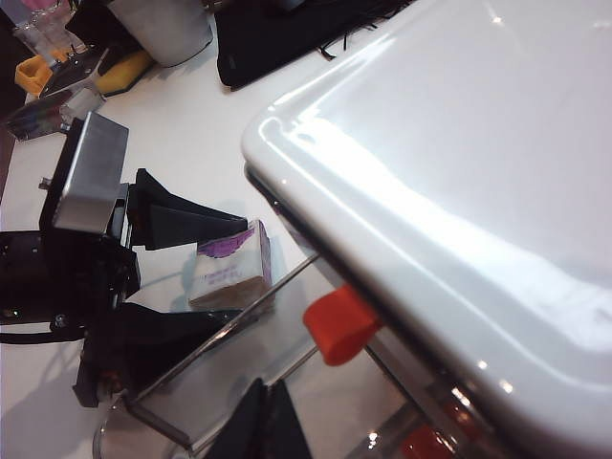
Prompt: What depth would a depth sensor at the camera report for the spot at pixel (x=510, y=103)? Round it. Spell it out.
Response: Ten centimetres

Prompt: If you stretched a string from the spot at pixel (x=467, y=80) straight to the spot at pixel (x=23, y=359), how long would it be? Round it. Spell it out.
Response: Forty-two centimetres

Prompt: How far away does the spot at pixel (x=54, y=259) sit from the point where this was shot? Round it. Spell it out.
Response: Twenty-five centimetres

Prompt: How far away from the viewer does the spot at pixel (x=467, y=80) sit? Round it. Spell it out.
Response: Eleven centimetres

